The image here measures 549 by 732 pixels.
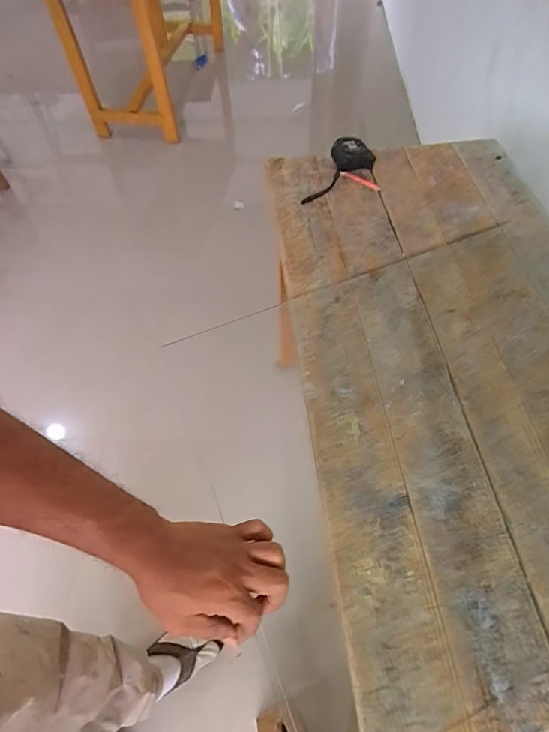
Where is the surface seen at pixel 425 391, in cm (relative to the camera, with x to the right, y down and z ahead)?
(19.7, 3.4, 55.9)

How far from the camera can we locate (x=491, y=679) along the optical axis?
40.0 centimetres

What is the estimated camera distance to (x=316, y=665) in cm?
102.4

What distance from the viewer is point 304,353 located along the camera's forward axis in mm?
602

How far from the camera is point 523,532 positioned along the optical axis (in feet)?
1.52

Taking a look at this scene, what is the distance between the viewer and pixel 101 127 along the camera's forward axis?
6.176ft

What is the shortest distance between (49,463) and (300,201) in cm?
61.2

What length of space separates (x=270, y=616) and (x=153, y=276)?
1.38m

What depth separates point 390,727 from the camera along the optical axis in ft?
1.26

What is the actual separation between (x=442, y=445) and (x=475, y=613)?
17.7 centimetres

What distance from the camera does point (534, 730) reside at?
0.38 m

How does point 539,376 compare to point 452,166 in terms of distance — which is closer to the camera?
point 539,376

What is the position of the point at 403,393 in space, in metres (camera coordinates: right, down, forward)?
(0.169, 0.036, 0.559)

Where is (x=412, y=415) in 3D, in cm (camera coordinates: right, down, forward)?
(17.4, 6.3, 54.2)

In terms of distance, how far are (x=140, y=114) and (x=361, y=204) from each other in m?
1.62

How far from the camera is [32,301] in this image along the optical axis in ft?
5.45

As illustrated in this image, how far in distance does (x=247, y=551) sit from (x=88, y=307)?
1.53 m

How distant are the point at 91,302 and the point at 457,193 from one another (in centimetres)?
141.1

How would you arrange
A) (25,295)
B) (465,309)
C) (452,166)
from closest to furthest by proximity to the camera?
(465,309) → (452,166) → (25,295)

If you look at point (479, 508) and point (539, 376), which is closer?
point (479, 508)

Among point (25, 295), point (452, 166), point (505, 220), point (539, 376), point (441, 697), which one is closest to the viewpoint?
point (441, 697)

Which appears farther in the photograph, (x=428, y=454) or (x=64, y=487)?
(x=428, y=454)

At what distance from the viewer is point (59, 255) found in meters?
1.87
